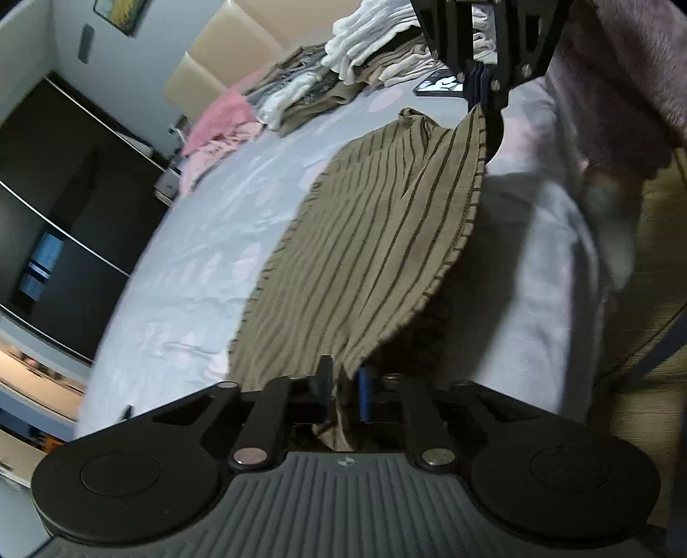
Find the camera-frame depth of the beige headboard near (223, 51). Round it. Approx. 115 cm
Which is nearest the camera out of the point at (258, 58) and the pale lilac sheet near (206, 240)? The pale lilac sheet near (206, 240)
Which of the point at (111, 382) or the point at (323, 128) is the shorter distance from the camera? The point at (323, 128)
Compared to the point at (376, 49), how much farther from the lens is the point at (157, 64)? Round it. Approx. 94 cm
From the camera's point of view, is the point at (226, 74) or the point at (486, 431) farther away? The point at (226, 74)
